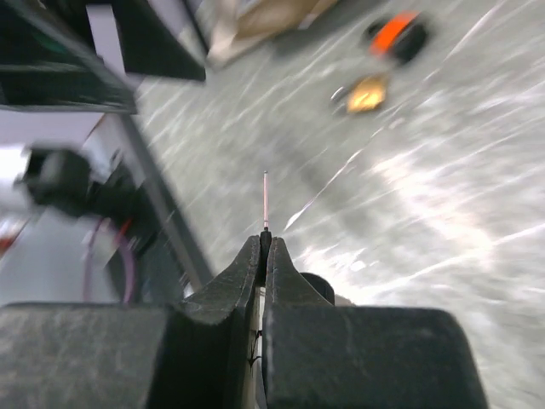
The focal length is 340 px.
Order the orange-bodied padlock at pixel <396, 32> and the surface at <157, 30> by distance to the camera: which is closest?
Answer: The surface at <157, 30>
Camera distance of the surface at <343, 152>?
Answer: 13.7 in
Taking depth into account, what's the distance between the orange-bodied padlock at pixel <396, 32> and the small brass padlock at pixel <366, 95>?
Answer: 2.6 in
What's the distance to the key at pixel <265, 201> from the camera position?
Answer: 15.1 in
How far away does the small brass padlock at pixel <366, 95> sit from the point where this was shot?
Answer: 13.4 in
